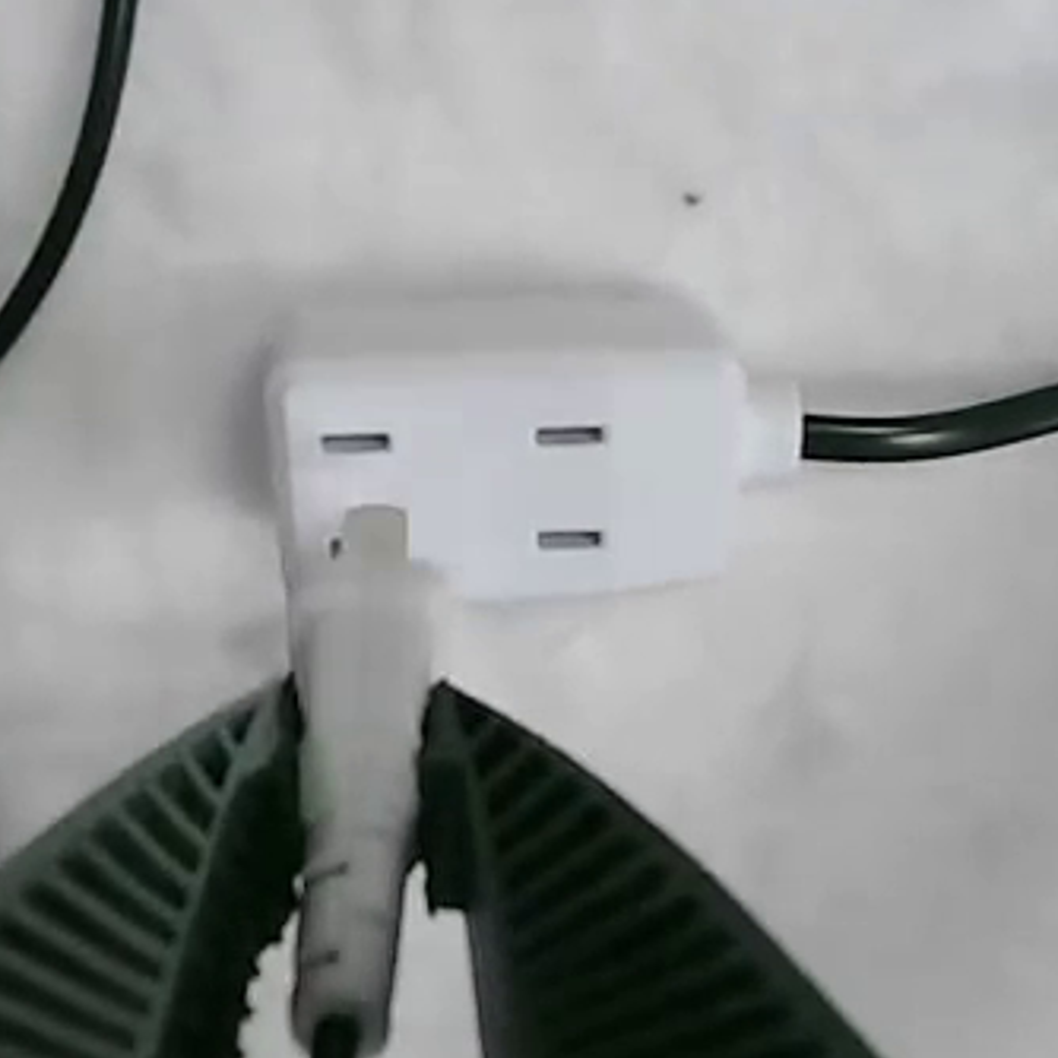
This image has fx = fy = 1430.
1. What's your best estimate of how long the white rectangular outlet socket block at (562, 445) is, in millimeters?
57
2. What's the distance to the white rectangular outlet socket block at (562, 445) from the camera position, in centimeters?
15.3
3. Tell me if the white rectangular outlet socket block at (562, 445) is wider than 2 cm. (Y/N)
Y
